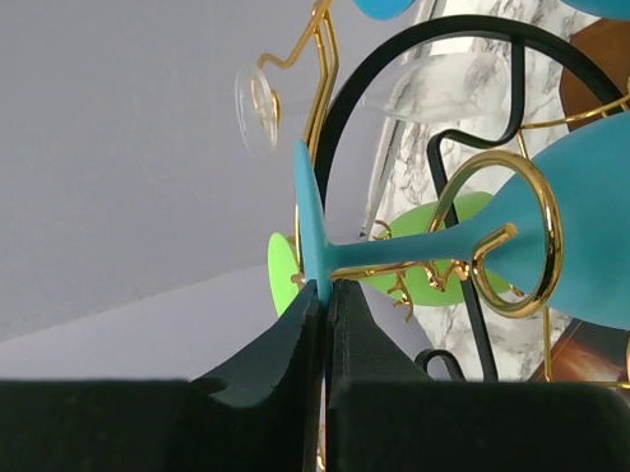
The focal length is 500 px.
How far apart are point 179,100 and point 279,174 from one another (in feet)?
0.614

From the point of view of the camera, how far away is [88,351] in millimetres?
699

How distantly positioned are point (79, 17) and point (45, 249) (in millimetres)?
294

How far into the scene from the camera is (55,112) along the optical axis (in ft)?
1.643

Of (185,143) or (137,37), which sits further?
(185,143)

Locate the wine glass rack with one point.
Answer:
(500, 157)

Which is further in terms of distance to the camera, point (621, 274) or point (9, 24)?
point (9, 24)

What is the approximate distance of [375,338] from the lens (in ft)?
0.312

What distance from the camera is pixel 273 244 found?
0.340 meters

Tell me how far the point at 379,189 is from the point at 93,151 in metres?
0.391

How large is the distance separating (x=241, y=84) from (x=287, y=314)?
0.886 feet

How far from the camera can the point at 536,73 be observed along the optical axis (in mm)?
430

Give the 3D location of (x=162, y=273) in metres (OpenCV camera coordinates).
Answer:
(-0.219, 0.054, 0.741)

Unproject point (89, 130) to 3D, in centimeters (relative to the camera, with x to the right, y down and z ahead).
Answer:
(-23.1, -10.8, 53.0)

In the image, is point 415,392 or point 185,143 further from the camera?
point 185,143

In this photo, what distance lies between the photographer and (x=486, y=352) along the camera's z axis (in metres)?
0.262

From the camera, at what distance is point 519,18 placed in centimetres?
43.3

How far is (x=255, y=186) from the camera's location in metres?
0.691
